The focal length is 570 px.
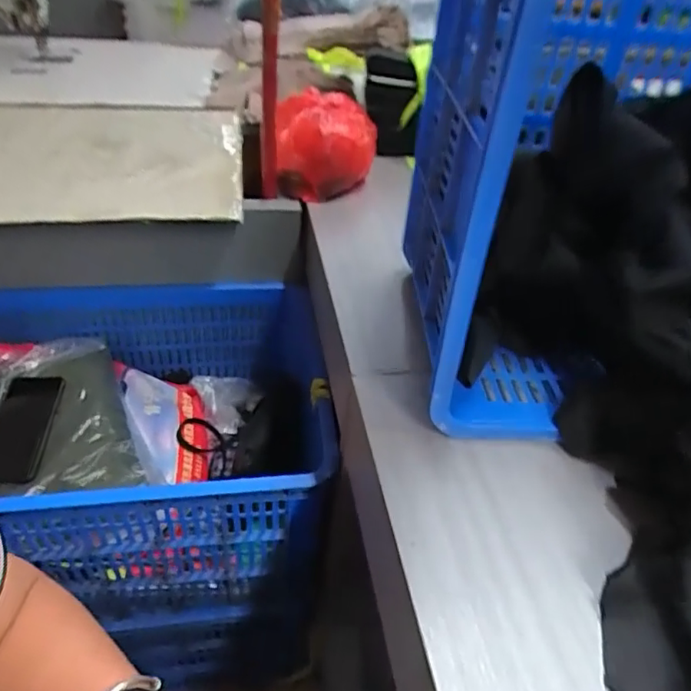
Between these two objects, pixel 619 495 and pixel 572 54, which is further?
pixel 572 54

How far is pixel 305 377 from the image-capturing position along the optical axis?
1025 mm

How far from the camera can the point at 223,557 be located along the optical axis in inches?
30.06

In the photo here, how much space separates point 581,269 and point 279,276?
48.0 cm

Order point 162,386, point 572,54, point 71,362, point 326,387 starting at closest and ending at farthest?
point 572,54
point 326,387
point 71,362
point 162,386

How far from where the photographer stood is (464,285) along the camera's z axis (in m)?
0.468

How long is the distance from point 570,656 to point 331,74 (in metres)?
1.090

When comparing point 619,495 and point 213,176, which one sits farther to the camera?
point 213,176

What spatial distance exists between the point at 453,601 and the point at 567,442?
0.655ft

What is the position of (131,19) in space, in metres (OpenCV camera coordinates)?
(-0.675, -1.028, 1.790)

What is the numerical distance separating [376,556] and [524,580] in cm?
15.4

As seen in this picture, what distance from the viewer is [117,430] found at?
0.815 m

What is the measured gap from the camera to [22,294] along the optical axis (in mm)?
871

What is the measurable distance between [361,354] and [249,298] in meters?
0.370

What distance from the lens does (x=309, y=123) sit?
2.746 feet

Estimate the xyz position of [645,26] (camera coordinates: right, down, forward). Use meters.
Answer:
(0.314, -0.334, 0.594)

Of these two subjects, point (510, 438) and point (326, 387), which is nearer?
point (510, 438)

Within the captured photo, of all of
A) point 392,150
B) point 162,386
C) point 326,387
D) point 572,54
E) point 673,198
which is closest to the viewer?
point 673,198

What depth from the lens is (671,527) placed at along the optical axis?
0.439 metres

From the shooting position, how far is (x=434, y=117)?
61.8 cm

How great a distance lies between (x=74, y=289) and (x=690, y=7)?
34.42 inches

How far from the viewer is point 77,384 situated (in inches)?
33.22

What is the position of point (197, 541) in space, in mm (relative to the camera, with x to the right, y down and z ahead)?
(-185, 246, 711)
